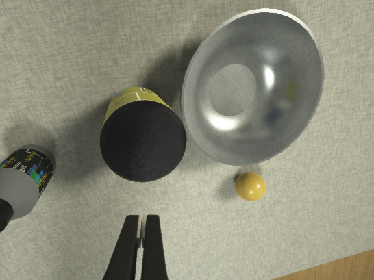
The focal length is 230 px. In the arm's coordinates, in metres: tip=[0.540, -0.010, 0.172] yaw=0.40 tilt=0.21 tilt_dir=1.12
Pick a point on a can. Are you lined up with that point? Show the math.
Can: pixel (142, 136)
Where the gripper would land: (134, 153)
Gap right in the image: about 0.007 m
Gap up in the image: about 0.014 m
Image right, in the arm's axes = (cos(yaw), sin(yaw)) = (cos(0.40), sin(0.40)) = (0.921, 0.389)
Image up, in the arm's axes = (-sin(yaw), cos(yaw)) = (-0.389, 0.921)
Move = gap right * image right + gap up * image up = 0.007 * (0.921, 0.389) + 0.014 * (-0.389, 0.921) = (0.001, 0.016) m
New position = tip + move = (0.540, -0.010) + (0.001, 0.016) = (0.541, 0.006) m
Length of the move = sqrt(0.001^2 + 0.016^2) = 0.016 m
Lined up (within 0.02 m)? 0.016 < 0.02, so yes
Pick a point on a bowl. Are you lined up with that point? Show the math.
Bowl: pixel (252, 87)
Where the gripper would land: (134, 153)
Gap right in the image: about 0.162 m
Gap up in the image: about 0.038 m
Image right, in the arm's axes = (cos(yaw), sin(yaw)) = (cos(0.40), sin(0.40)) = (0.921, 0.389)
Image up, in the arm's axes = (-sin(yaw), cos(yaw)) = (-0.389, 0.921)
Move = gap right * image right + gap up * image up = 0.162 * (0.921, 0.389) + 0.038 * (-0.389, 0.921) = (0.134, 0.098) m
New position = tip + move = (0.540, -0.010) + (0.134, 0.098) = (0.674, 0.088) m
Length of the move = sqrt(0.134^2 + 0.098^2) = 0.166 m
Lined up (within 0.02 m)? 0.166 >= 0.02, so no
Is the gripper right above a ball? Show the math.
Ball: pixel (250, 186)
Where the gripper would land: (134, 153)
Gap right in the image: about 0.160 m
Gap up in the image: about -0.092 m
Image right, in the arm's axes = (cos(yaw), sin(yaw)) = (cos(0.40), sin(0.40)) = (0.921, 0.389)
Image up, in the arm's axes = (-sin(yaw), cos(yaw)) = (-0.389, 0.921)
Move = gap right * image right + gap up * image up = 0.160 * (0.921, 0.389) + (-0.092) * (-0.389, 0.921) = (0.183, -0.022) m
New position = tip + move = (0.540, -0.010) + (0.183, -0.022) = (0.723, -0.032) m
Length of the move = sqrt(0.183^2 + (-0.022)^2) = 0.184 m
Lined up (within 0.02 m)? 0.184 >= 0.02, so no
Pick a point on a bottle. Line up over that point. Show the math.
Bottle: pixel (11, 189)
Where the gripper would land: (134, 153)
Gap right in the image: about -0.111 m
Gap up in the image: about -0.034 m
Image right, in the arm's axes = (cos(yaw), sin(yaw)) = (cos(0.40), sin(0.40)) = (0.921, 0.389)
Image up, in the arm's axes = (-sin(yaw), cos(yaw)) = (-0.389, 0.921)
Move = gap right * image right + gap up * image up = -0.111 * (0.921, 0.389) + (-0.034) * (-0.389, 0.921) = (-0.089, -0.074) m
New position = tip + move = (0.540, -0.010) + (-0.089, -0.074) = (0.451, -0.084) m
Length of the move = sqrt((-0.089)^2 + (-0.074)^2) = 0.116 m
Lined up already (within 0.02 m)? 0.116 >= 0.02, so no
